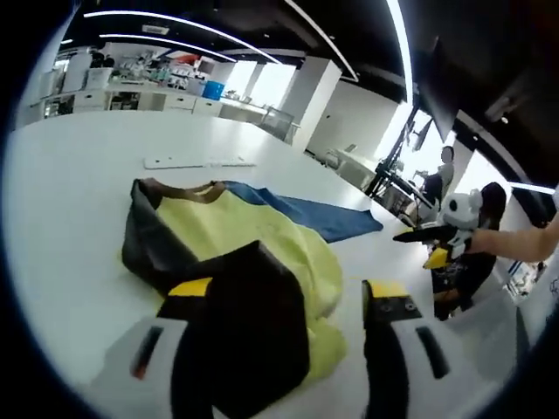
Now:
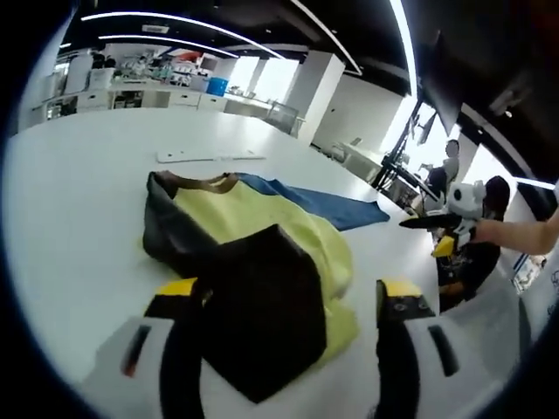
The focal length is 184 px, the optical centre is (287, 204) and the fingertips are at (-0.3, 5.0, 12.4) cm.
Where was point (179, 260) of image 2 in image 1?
[157, 277]
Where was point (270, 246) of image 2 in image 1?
[250, 264]
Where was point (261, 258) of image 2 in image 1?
[240, 278]
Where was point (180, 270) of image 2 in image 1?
[158, 286]
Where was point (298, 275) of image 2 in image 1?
[281, 294]
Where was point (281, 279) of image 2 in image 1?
[261, 300]
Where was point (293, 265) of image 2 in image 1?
[276, 284]
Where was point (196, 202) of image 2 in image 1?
[180, 213]
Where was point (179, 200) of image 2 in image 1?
[162, 210]
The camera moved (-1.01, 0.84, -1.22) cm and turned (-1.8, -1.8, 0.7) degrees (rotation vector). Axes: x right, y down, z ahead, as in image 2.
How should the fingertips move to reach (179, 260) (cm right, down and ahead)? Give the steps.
Same point in image 1: (157, 277)
Lens distortion: too large to triangulate
Estimated depth ≈ 13.3 cm
Right of the camera ≈ -9.3 cm
Down from the camera ≈ 4.8 cm
Offset = (right, down, depth) - fingertips = (-9.3, 4.8, 13.3) - (-0.3, 5.0, 12.4) = (-9.0, -0.2, 0.9) cm
Is that point where the fingertips would close? no
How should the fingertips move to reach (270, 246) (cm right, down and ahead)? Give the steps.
Same point in image 1: (250, 264)
Lens distortion: too large to triangulate
Estimated depth ≈ 15.4 cm
Right of the camera = (x - centre x) · depth / focal length = (270 - 287) · 15.4 / 184 = -1.4 cm
Down from the camera = (y - centre y) · depth / focal length = (246 - 204) · 15.4 / 184 = 3.5 cm
Offset = (right, down, depth) - fingertips = (-1.4, 3.5, 15.4) - (-0.3, 5.0, 12.4) = (-1.1, -1.5, 3.0) cm
Is that point where the fingertips would close? no
